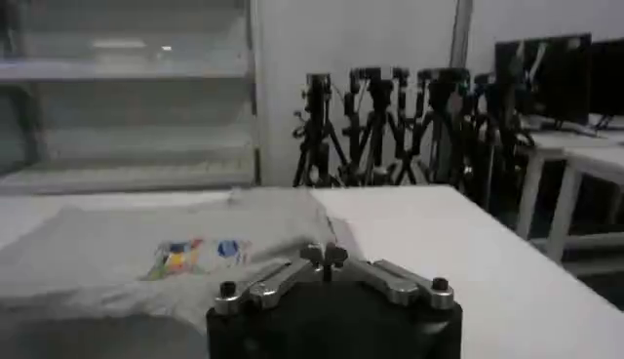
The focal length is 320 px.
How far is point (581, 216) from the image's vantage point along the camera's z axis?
6.159 feet

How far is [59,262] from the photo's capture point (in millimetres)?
484

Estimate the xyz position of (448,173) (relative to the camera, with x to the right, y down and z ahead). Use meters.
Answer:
(0.549, -0.052, 1.340)

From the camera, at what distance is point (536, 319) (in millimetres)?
368

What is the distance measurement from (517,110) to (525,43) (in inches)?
14.87

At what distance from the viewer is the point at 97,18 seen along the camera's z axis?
4.272 ft

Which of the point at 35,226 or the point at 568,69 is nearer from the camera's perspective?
the point at 35,226

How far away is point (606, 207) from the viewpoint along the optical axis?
182.6cm

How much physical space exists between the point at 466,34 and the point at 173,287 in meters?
1.888

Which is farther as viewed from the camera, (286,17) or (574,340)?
(286,17)

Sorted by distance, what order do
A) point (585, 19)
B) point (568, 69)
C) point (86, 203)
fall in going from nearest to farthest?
1. point (86, 203)
2. point (568, 69)
3. point (585, 19)

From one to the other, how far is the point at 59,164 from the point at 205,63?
0.762m

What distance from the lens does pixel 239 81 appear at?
141.7 centimetres

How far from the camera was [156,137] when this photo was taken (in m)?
1.440

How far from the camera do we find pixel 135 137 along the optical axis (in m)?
1.426

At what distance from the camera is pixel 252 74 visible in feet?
3.164

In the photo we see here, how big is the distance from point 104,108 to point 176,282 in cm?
127.7

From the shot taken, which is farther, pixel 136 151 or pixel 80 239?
pixel 136 151

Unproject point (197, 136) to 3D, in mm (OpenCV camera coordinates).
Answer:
(-538, -225, 1463)

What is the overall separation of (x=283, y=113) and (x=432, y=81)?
736 millimetres

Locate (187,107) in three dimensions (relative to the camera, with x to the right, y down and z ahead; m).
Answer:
(-0.567, -0.343, 1.422)

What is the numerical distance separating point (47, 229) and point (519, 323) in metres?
0.770

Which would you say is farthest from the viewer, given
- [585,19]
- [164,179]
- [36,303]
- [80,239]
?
[585,19]
